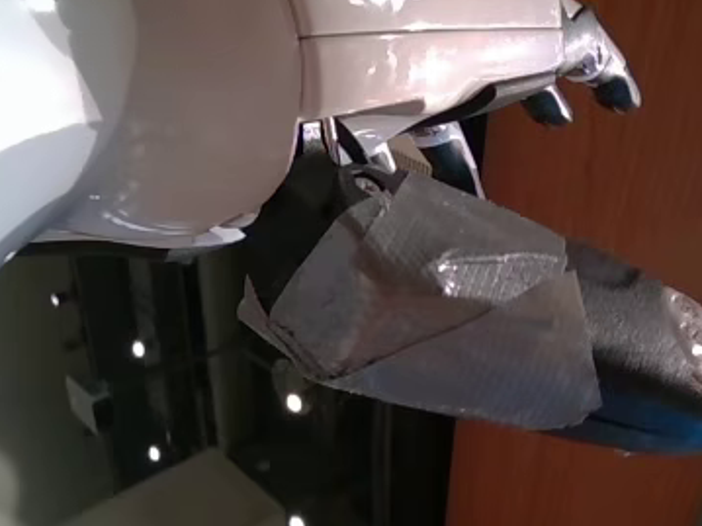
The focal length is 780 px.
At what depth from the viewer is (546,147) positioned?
0.559 meters

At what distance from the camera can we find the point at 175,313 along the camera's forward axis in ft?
16.550

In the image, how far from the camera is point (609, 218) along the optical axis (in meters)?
0.529

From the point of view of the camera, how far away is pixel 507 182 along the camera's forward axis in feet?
1.974

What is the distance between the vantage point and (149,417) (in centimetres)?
542.7

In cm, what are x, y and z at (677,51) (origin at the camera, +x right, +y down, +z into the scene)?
(19.8, -12.9, 45.5)

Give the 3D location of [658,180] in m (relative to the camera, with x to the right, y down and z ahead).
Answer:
(0.201, -0.055, 0.489)

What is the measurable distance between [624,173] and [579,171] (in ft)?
0.125

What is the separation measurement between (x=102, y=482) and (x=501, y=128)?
5.531m

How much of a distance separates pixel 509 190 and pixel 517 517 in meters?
0.325

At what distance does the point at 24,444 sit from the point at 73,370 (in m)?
0.564

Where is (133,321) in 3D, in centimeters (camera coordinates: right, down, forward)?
(-136.4, 38.3, 521.5)

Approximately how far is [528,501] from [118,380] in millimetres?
4906

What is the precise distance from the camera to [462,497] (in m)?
0.784

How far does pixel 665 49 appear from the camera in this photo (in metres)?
0.461

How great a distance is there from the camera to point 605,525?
2.051ft

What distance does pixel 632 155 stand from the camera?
500 mm

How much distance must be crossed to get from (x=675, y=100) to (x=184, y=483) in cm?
530.7
